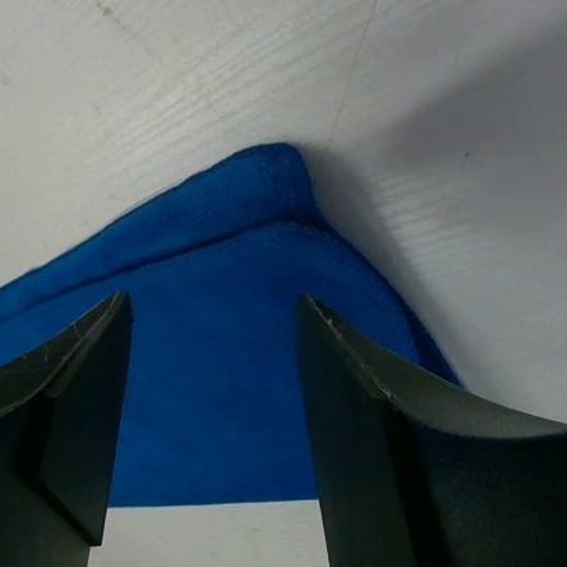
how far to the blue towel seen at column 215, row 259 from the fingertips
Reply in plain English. Straight-line range from the fingertips to the blue towel seen at column 215, row 259: 6.5 centimetres.
